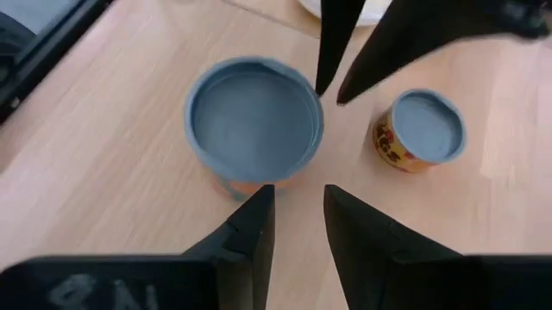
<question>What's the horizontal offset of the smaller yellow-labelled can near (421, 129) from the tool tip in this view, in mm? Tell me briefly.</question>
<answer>Should be 110 mm to the right.</answer>
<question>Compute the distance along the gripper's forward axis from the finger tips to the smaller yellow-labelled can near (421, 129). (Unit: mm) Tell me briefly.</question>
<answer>Approximately 129 mm.</answer>
